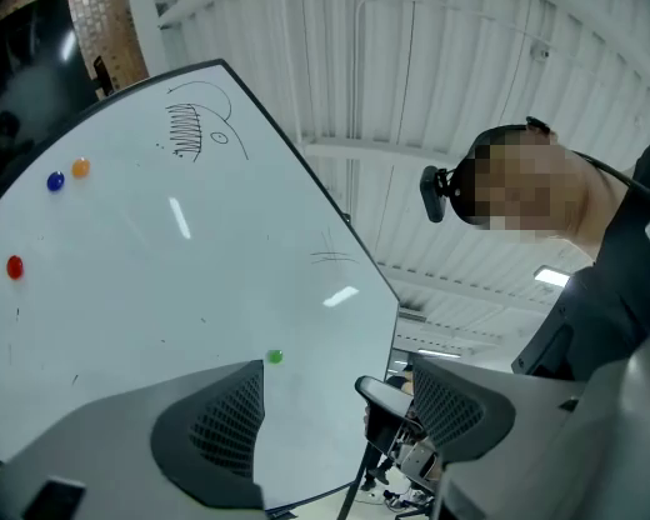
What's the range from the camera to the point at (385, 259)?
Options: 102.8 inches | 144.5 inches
102.8 inches

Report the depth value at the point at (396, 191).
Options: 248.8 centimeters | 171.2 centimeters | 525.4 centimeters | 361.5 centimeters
171.2 centimeters

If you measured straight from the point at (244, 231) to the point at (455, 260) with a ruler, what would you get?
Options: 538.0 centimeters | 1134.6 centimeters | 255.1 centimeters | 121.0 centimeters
255.1 centimeters

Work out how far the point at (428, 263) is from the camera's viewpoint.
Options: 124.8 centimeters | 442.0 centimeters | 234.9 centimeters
234.9 centimeters

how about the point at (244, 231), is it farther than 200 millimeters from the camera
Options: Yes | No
Yes

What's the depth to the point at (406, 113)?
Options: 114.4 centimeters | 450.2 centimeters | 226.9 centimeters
114.4 centimeters

